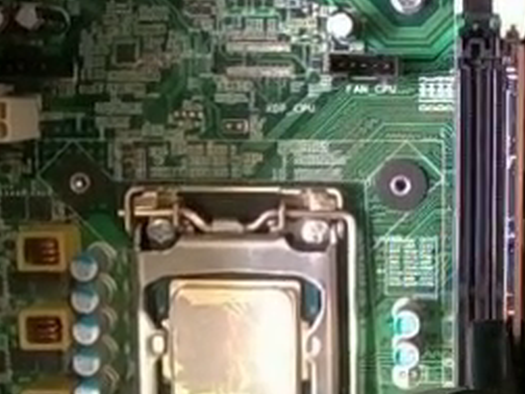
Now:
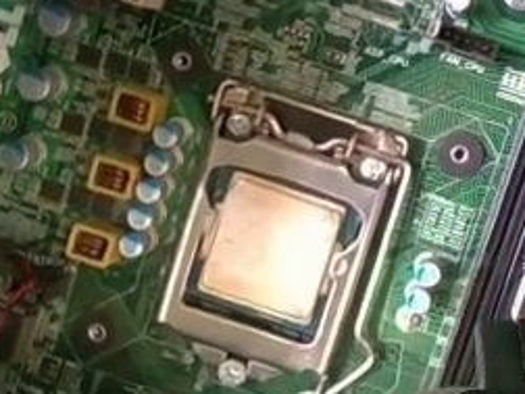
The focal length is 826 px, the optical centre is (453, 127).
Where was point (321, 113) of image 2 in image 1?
[241, 190]
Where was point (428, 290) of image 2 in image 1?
[412, 341]
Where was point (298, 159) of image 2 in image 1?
[233, 247]
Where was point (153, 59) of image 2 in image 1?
[49, 191]
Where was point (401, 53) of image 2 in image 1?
[304, 99]
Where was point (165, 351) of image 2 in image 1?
out of view
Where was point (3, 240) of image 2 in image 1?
out of view
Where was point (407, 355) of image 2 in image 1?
out of view
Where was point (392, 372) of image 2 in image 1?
out of view
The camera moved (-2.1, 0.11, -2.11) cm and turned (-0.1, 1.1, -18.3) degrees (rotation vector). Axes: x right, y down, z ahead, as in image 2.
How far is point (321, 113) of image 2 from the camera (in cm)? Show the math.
Match in image 1: (241, 190)
Lens distortion: small
With the camera's turn undone = (241, 190) rotated by (0.1, -1.1, 18.3) degrees = (215, 116)
Parallax in x = 215 - 321 = -106 px
Pixels from centre = 215 - 453 = -238 px
Depth = (focal length * move right - pixels from centre * move ahead) / parallax = (826 * (-2.1) - (-238) * (-2.11)) / (-106) = (-1734.6 - 502.18) / (-106) = -2236.78 / (-106) = 21.1 cm
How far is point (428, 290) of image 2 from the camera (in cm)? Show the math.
Match in image 1: (412, 341)
Lens distortion: small
With the camera's turn undone = (412, 341) rotated by (0.1, -1.1, 18.3) degrees = (331, 314)
Parallax in x = 331 - 428 = -97 px
Pixels from centre = 331 - 453 = -122 px
Depth = (focal length * move right - pixels from centre * move ahead) / parallax = (826 * (-2.1) - (-122) * (-2.11)) / (-97) = (-1734.6 - 257.42) / (-97) = -1992.02 / (-97) = 20.5 cm
